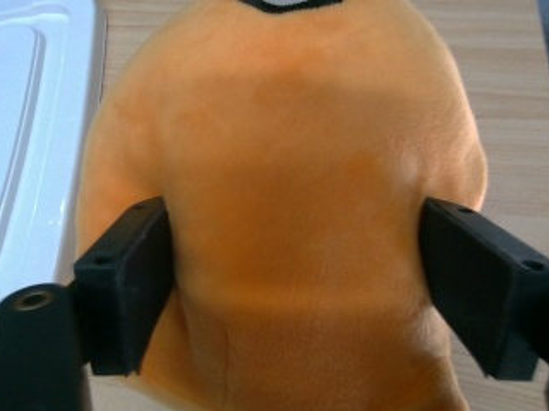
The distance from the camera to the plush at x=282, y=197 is 3.7 in.
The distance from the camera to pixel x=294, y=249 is 3.7 in.
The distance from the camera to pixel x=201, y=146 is 3.8 in.
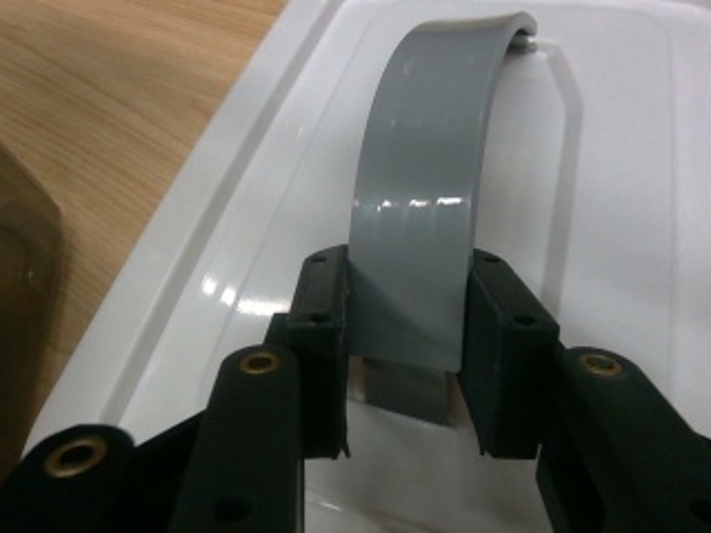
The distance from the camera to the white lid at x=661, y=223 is 5.2 in.
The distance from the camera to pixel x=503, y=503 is 4.1 in.
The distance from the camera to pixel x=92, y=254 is 6.3 in.
